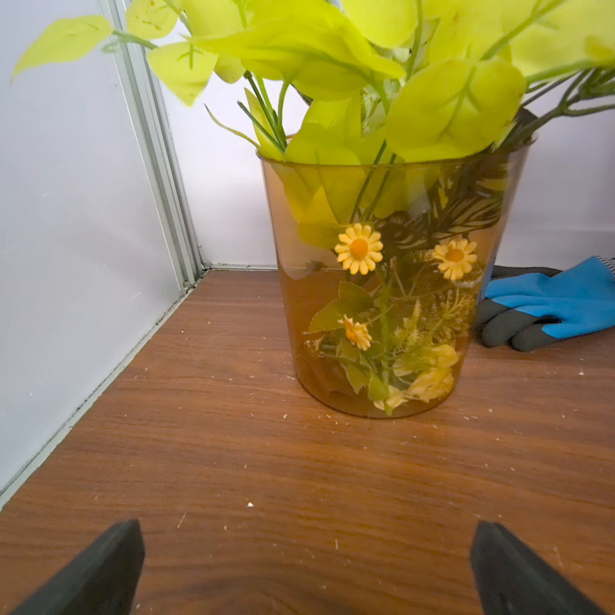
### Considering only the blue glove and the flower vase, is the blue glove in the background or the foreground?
The background.

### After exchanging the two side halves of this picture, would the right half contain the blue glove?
No.

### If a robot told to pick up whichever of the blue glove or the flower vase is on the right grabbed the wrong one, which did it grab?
The flower vase.

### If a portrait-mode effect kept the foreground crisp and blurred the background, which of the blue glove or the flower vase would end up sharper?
The flower vase.

